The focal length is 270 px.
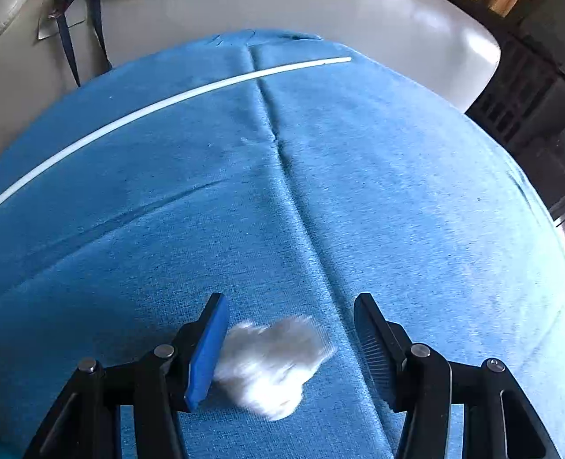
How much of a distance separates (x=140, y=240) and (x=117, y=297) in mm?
44

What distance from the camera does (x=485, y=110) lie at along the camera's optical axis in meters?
1.320

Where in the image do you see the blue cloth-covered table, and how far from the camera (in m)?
[378,191], 0.235 m

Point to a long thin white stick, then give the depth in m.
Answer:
(147, 110), 0.246 m

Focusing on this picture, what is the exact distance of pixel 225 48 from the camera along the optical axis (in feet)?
1.116

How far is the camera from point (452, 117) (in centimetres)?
35.8

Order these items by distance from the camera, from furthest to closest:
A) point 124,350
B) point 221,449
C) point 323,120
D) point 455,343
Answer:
point 323,120 → point 455,343 → point 124,350 → point 221,449

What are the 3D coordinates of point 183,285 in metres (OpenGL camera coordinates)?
(-0.064, -0.036, -0.166)

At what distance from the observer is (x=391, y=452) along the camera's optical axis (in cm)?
12.4

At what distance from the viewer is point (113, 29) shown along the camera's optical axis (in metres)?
0.285

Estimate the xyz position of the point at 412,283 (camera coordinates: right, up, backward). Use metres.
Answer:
(0.101, -0.043, -0.192)

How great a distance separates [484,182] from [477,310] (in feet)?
0.620

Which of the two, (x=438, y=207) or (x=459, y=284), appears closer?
(x=459, y=284)

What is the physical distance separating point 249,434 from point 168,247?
0.134 meters

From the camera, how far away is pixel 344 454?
12.3cm

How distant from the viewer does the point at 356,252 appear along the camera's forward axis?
198 mm

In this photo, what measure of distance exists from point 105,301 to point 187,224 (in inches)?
3.24

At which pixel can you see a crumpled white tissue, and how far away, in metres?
[272,363], 0.118 metres

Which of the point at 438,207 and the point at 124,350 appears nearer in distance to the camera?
the point at 124,350

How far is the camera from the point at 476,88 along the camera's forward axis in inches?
19.54
